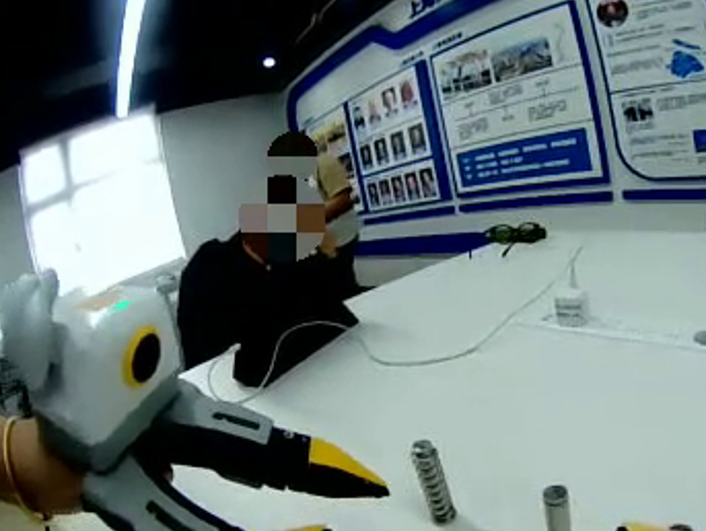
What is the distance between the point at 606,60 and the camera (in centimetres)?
178.2

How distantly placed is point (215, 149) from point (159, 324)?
16.088ft

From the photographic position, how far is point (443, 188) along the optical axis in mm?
3107

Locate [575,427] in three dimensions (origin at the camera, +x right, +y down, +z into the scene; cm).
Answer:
(16.3, 12.1, 27.5)

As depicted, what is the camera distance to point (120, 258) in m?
4.138

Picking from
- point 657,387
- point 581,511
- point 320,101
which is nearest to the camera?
point 581,511

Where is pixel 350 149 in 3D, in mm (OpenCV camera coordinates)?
(-58, -1082, 3971)

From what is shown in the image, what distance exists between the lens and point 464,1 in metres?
2.437

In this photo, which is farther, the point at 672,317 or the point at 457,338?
the point at 457,338

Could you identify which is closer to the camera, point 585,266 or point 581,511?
point 581,511

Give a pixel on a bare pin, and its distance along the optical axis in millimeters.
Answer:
(560, 529), 151 millimeters

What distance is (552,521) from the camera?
0.152 m

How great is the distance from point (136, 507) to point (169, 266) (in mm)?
4685

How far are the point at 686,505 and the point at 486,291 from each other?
1.793 feet

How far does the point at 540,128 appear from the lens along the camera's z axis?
226.7 cm

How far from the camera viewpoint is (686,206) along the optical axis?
1640 millimetres

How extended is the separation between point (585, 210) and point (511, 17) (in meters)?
1.276

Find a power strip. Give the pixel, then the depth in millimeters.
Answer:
(647,334), 380 millimeters

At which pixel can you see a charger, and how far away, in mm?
(569, 307), 450 mm

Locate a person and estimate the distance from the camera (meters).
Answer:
(274, 303), 0.619 meters

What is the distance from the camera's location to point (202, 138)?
179.74 inches
